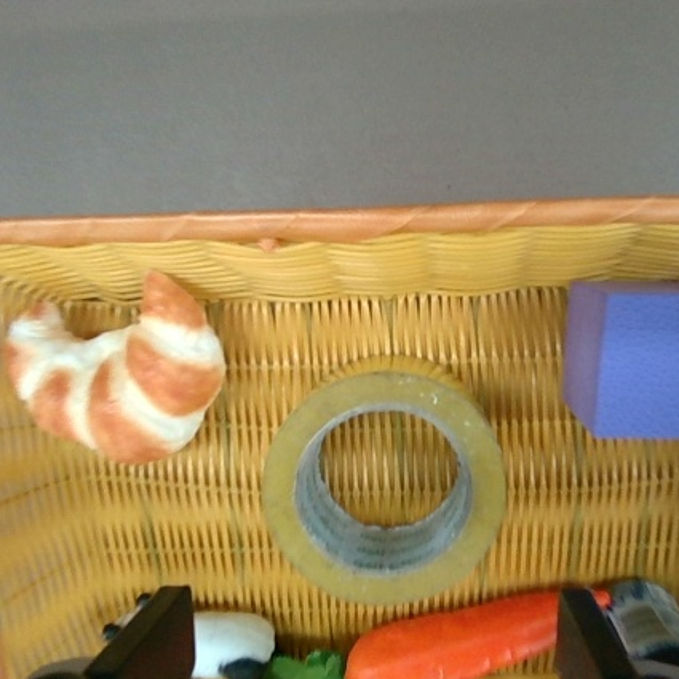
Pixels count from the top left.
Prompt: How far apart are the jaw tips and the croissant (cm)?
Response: 17.0

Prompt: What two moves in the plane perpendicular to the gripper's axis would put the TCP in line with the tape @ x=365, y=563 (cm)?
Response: left: 1.3 and down: 3.1

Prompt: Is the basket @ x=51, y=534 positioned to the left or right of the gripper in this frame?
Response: left

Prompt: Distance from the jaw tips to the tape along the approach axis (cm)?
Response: 12.8

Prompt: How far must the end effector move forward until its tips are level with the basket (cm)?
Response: 15.6

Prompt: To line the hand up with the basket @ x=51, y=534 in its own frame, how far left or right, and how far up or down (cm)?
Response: left: 18.0 and down: 2.7

